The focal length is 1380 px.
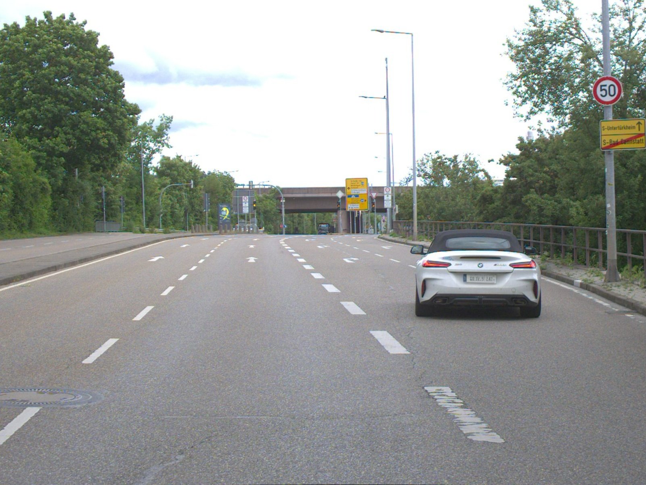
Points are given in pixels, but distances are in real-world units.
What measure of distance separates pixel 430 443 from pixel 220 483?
198 centimetres

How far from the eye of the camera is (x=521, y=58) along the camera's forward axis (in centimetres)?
3927

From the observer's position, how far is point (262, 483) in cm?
788

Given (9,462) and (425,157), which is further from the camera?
(425,157)

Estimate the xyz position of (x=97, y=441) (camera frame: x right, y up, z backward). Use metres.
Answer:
(-1.51, -1.32, -9.29)

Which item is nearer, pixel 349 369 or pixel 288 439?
pixel 288 439

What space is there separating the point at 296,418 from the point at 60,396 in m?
2.22

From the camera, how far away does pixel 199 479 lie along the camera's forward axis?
800cm

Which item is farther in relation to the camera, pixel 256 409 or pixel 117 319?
pixel 117 319

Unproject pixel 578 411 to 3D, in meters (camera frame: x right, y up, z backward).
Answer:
(2.02, -1.33, -10.92)

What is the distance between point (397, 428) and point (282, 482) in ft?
7.02

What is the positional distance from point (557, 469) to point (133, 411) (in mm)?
3767

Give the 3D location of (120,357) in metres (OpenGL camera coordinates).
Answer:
(-2.14, -1.20, -14.68)

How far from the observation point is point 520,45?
3931 centimetres

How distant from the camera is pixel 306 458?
8.79 metres

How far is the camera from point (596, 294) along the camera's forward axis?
2680 cm

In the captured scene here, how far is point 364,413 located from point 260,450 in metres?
1.87

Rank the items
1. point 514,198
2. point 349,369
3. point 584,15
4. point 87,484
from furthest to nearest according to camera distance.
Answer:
point 514,198 > point 584,15 > point 349,369 > point 87,484

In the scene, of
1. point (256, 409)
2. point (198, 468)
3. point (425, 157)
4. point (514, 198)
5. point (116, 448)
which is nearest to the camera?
point (198, 468)

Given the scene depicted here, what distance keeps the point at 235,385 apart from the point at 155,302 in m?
11.3

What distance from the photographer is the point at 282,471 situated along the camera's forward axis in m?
8.25

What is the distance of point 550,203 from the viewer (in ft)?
172

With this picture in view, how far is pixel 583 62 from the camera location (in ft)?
129
